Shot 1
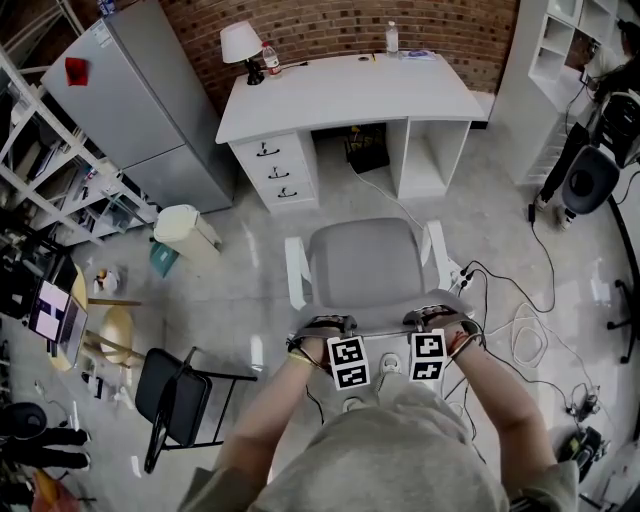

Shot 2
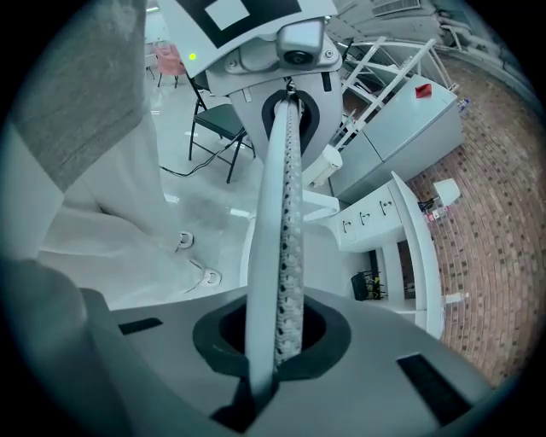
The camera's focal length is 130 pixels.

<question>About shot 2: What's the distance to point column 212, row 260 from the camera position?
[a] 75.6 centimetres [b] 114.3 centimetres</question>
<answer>[a]</answer>
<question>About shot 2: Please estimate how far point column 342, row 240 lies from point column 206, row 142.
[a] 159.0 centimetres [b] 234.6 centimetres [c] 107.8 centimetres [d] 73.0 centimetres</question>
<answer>[a]</answer>
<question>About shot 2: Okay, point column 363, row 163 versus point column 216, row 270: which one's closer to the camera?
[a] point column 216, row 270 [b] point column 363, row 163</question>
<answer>[a]</answer>
